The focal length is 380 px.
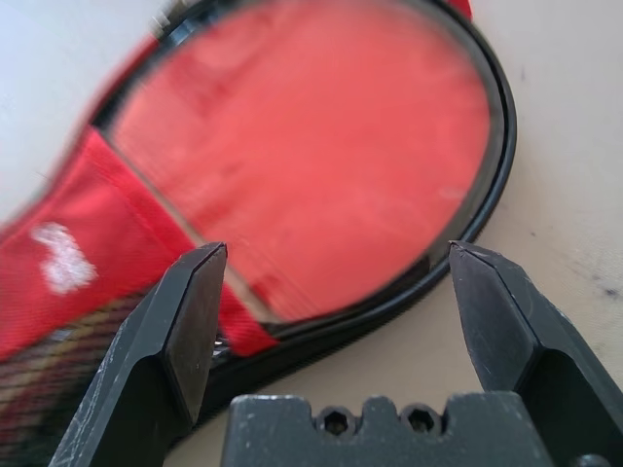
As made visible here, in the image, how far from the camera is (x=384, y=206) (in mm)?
154

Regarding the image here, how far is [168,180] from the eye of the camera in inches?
6.62

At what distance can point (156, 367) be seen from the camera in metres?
0.07

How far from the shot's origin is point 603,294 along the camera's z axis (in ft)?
0.47

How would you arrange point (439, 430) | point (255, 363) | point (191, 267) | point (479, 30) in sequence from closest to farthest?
point (439, 430) → point (191, 267) → point (255, 363) → point (479, 30)

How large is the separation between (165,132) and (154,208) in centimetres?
4.1

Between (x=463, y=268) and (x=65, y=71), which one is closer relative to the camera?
(x=463, y=268)

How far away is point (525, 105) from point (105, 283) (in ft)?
0.64

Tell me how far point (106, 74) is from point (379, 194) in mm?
162

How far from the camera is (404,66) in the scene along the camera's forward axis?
17.5cm

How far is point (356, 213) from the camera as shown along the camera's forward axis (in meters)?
0.15

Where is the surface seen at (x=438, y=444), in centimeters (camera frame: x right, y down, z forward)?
(2.0, 3.1, 5.6)

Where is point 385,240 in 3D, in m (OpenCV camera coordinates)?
(0.031, 0.003, 0.149)

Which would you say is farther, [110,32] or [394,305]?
[110,32]

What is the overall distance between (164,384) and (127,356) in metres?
0.01

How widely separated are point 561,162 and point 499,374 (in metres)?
0.11

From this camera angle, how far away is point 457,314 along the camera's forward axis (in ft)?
0.48

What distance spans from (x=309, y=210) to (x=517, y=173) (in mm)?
90

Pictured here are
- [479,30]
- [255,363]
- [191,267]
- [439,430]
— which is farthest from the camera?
[479,30]

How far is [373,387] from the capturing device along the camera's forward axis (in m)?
0.14

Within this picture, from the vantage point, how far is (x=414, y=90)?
6.73 inches

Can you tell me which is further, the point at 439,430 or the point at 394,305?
the point at 394,305

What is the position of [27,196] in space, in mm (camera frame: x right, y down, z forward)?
(-134, -18, 183)
